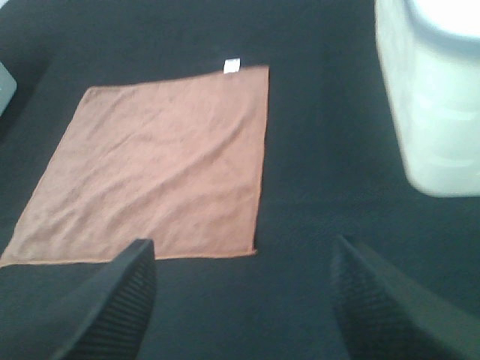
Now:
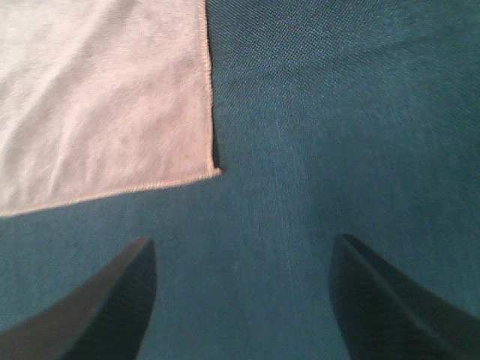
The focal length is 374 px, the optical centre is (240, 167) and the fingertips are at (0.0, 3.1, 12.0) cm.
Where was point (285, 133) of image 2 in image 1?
[302, 238]
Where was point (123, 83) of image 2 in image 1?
[203, 193]
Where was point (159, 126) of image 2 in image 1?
[221, 221]
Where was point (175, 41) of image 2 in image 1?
[241, 177]
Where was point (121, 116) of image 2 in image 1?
[197, 212]
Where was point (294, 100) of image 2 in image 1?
[309, 220]
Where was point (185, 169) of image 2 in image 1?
[233, 248]
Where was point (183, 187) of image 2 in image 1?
[229, 259]
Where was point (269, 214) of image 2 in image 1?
[285, 284]
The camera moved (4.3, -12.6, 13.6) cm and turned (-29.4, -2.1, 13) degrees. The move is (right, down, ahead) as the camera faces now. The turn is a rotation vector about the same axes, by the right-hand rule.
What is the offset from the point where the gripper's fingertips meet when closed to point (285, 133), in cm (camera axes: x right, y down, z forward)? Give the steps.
Match in image 1: (302, 238)
Lens distortion: small
Without the rotation = (302, 238) rotated by (29.4, 2.1, -13) degrees = (312, 23)
Parallax in y = 23 - 133 = -110 px
Pixels from centre = 23 - 167 = -144 px
Depth = (focal length × move down - pixels from centre × move ahead) / parallax = (374 × (-12.6) - (-144) × 13.6) / (-110) = (-4712.4 - (-1958.4)) / (-110) = -2754 / (-110) = 25.0 cm
Right of the camera = (x - centre x) × depth / focal length = (285 - 240) × 25.0 / 374 = 3.0 cm
Down from the camera = (y - centre y) × depth / focal length = (133 - 167) × 25.0 / 374 = -2.3 cm
Offset = (right, down, depth) - fingertips = (3.0, -2.3, 25.0) - (0.0, 3.1, 12.0) = (3.0, -5.4, 13.0) cm
Is that point where the fingertips would close? no
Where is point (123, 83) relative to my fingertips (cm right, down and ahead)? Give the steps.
Match in image 1: (203, 193)
Lens distortion: small
Without the rotation = (203, 193) rotated by (29.4, 2.1, -13) degrees = (198, -1)
Parallax in y = -1 - 83 = -84 px
Pixels from centre = -1 - 167 = -168 px
Depth = (focal length × move down - pixels from centre × move ahead) / parallax = (374 × (-12.6) - (-168) × 13.6) / (-84) = (-4712.4 - (-2284.8)) / (-84) = -2427.6 / (-84) = 28.9 cm
Right of the camera = (x - centre x) × depth / focal length = (123 - 240) × 28.9 / 374 = -9.0 cm
Down from the camera = (y - centre y) × depth / focal length = (83 - 167) × 28.9 / 374 = -6.5 cm
Offset = (right, down, depth) - fingertips = (-9.0, -6.5, 28.9) - (0.0, 3.1, 12.0) = (-9.0, -9.6, 16.9) cm
Is that point where the fingertips would close? no
